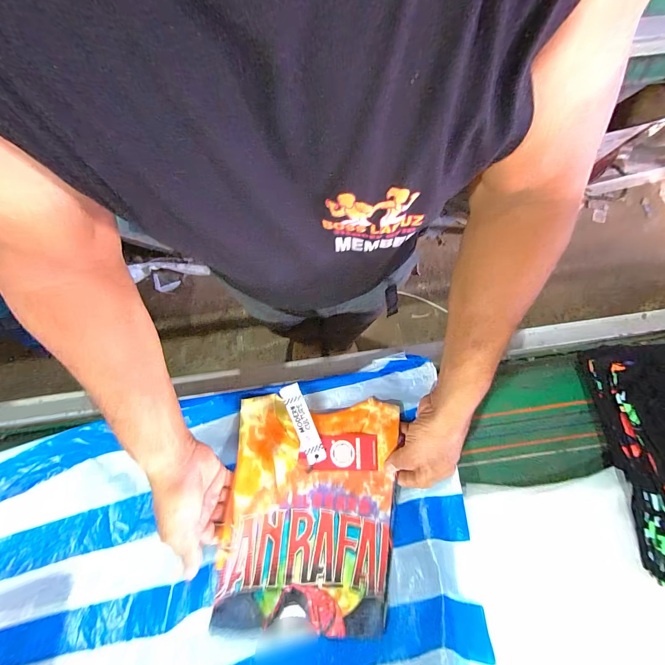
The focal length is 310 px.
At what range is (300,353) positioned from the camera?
1335mm

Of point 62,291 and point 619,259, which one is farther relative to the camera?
point 619,259

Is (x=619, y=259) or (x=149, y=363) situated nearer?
(x=149, y=363)

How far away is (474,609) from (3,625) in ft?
2.006

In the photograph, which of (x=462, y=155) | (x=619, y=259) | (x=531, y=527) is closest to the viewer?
(x=462, y=155)

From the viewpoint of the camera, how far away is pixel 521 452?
455 mm

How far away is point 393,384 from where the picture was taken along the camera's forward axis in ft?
1.507

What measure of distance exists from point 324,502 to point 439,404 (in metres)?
0.213

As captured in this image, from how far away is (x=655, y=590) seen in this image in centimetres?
39.2

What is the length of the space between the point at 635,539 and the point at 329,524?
39.7 cm

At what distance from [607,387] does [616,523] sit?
0.595 ft

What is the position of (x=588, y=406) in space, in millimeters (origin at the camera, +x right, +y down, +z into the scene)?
(379, 109, 459)

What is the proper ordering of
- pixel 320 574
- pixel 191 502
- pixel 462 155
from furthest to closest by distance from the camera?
pixel 320 574 > pixel 191 502 > pixel 462 155

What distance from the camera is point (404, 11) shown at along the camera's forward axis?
13.3 cm

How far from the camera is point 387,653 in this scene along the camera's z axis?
401 millimetres

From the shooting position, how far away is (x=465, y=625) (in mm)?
373

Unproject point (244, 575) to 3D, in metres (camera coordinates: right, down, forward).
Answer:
(-0.112, 0.310, 0.395)

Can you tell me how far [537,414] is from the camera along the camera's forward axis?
0.475 meters

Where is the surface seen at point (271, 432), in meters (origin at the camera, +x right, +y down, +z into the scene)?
(-0.089, 0.146, 0.451)

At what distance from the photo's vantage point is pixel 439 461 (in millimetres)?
363

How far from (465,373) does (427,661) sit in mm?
384

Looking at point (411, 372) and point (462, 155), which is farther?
point (411, 372)

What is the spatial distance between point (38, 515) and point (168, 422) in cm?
29.3
